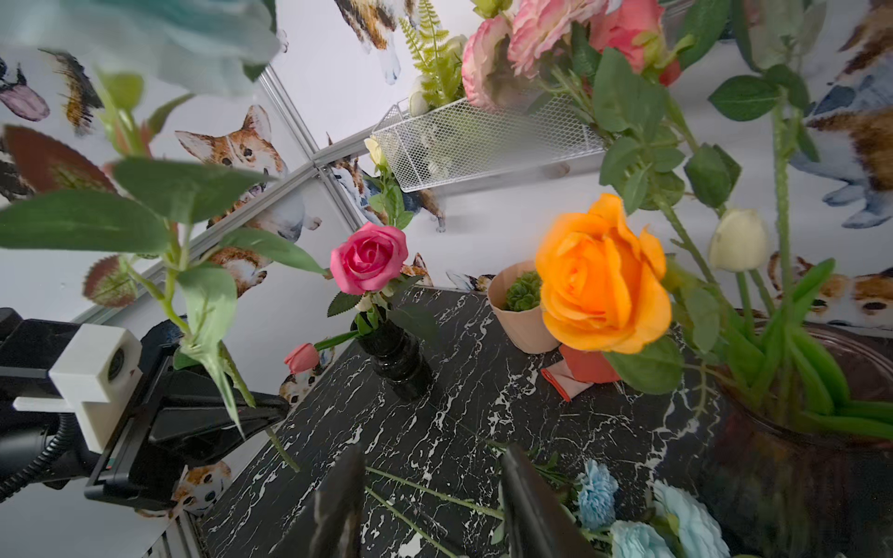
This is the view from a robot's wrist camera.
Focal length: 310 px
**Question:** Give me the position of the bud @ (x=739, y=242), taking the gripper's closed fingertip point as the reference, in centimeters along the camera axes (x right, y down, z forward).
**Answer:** 21.1, -7.6, 12.0

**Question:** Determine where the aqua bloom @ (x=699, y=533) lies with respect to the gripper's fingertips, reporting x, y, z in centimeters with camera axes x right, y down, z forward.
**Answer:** 25.1, 17.0, 19.9

